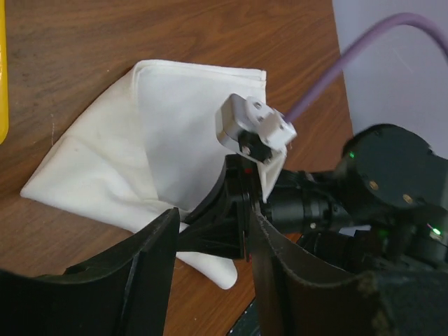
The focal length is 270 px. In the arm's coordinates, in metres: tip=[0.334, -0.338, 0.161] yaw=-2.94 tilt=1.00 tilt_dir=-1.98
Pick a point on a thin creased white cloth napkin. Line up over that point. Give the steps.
Thin creased white cloth napkin: pixel (142, 154)
Spot straight below the gripper: (119, 187)
Error right in the image ≈ 0.026 m
Error up in the image ≈ 0.030 m
Image right, in the arm's axes = (cos(yaw), sin(yaw)) = (cos(-2.94), sin(-2.94)) = (-0.980, -0.200)
Image up, in the arm's axes = (-sin(yaw), cos(yaw)) = (0.200, -0.980)
Move = error right · image right + error up · image up = 0.026 · (-0.980, -0.200) + 0.030 · (0.200, -0.980) = (-0.019, -0.035) m
Goal = tip + move = (0.334, -0.338) + (-0.019, -0.035) = (0.315, -0.373) m
Distance to move = √((-0.019)² + (-0.035)²) = 0.040 m
Lined up already (within 0.02 m)? 0.040 ≥ 0.02, so no
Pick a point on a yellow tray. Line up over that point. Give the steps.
Yellow tray: pixel (2, 92)
Spot straight below the gripper: (119, 187)
Error right in the image ≈ -0.082 m
Error up in the image ≈ 0.069 m
Image right, in the arm's axes = (cos(yaw), sin(yaw)) = (cos(-2.94), sin(-2.94)) = (-0.980, -0.200)
Image up, in the arm's axes = (-sin(yaw), cos(yaw)) = (0.200, -0.980)
Move = error right · image right + error up · image up = -0.082 · (-0.980, -0.200) + 0.069 · (0.200, -0.980) = (0.094, -0.051) m
Goal = tip + move = (0.334, -0.338) + (0.094, -0.051) = (0.428, -0.389) m
Distance to move = √(0.094² + (-0.051)²) = 0.107 m
Lined up already (within 0.02 m)? 0.107 ≥ 0.02, so no
